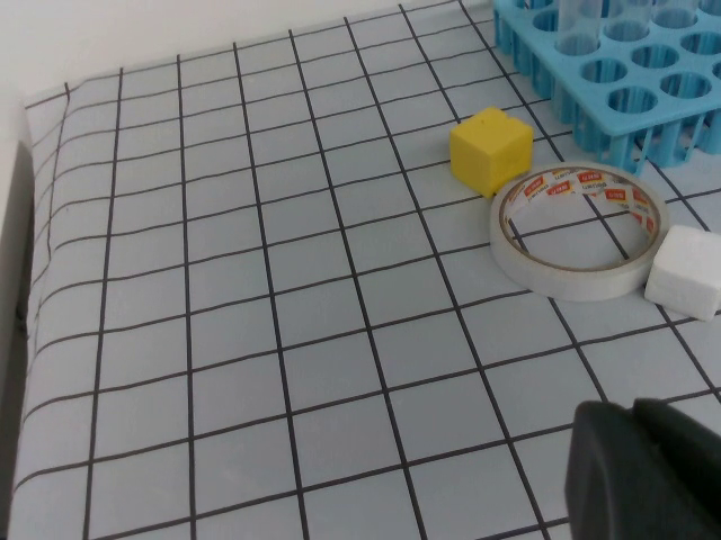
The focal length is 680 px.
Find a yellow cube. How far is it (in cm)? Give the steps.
Pixel: (491, 145)
Edges: (454, 174), (526, 125)
Apparent size = sqrt((526 - 454)^2 + (174 - 125)^2) = 87 px
Physical size: about 5.6 cm
Depth = focal length * physical size / apparent size = 680 * 5.6 / 87 = 43.8 cm
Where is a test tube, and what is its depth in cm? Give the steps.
Pixel: (579, 17)
Edges: (558, 25), (599, 28)
Apparent size = sqrt((599 - 558)^2 + (28 - 25)^2) = 41 px
Physical size: about 2.5 cm
Depth = focal length * physical size / apparent size = 680 * 2.5 / 41 = 41.5 cm
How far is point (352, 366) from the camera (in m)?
0.365
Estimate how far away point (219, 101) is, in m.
0.570
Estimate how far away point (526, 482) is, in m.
0.309
